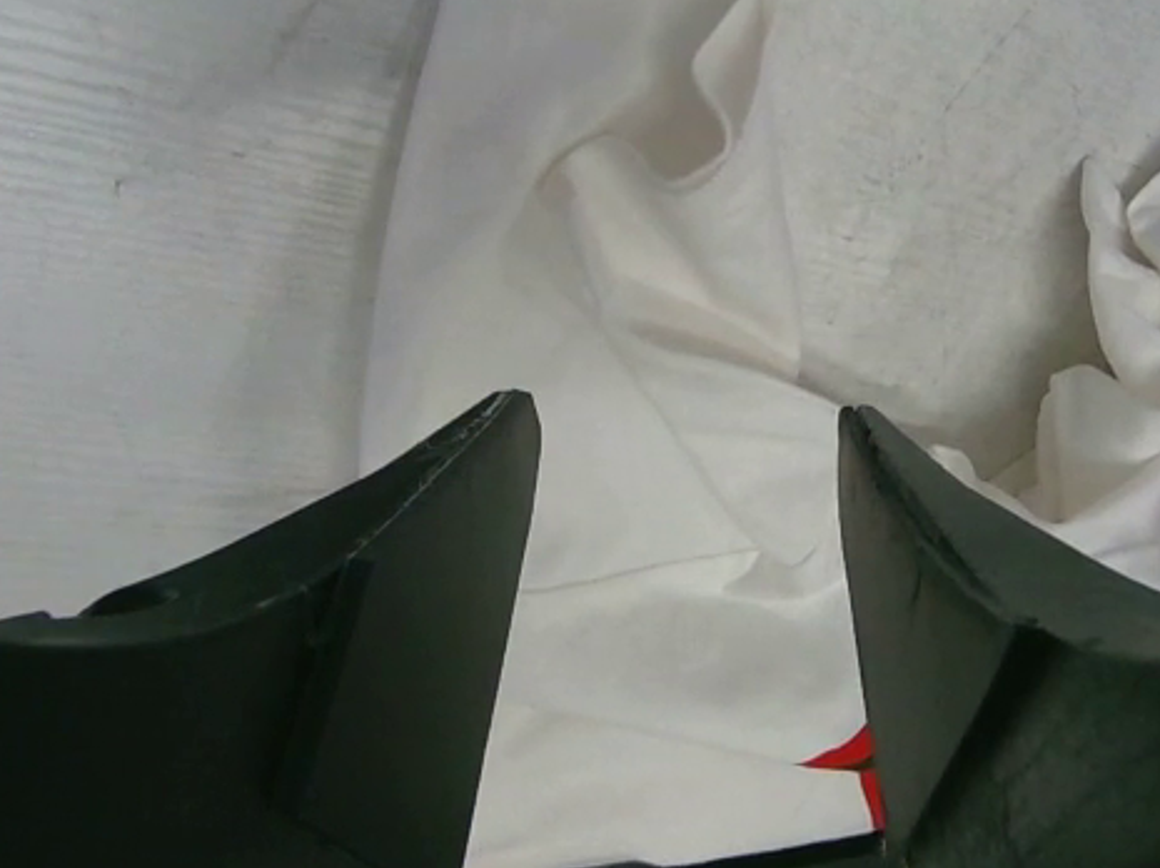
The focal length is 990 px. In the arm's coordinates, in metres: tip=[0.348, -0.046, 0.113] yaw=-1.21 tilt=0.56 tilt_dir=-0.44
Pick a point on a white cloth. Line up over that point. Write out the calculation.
White cloth: pixel (589, 255)
Where the gripper would land: (525, 194)
Offset right in the picture ≈ 0.014 m
Offset up in the picture ≈ -0.019 m
Picture right, in the arm's axes = (cos(yaw), sin(yaw)) = (cos(-1.21), sin(-1.21)) = (0.353, -0.936)
Picture up, in the arm's axes = (-sin(yaw), cos(yaw)) = (0.936, 0.353)
Move = offset right · picture right + offset up · picture up = 0.014 · (0.353, -0.936) + (-0.019) · (0.936, 0.353) = (-0.013, -0.020) m
Goal = tip + move = (0.348, -0.046) + (-0.013, -0.020) = (0.335, -0.066) m
Length of the move = √((-0.013)² + (-0.020)²) = 0.024 m
Lined up to begin with (within 0.02 m)? 0.024 ≥ 0.02, so no
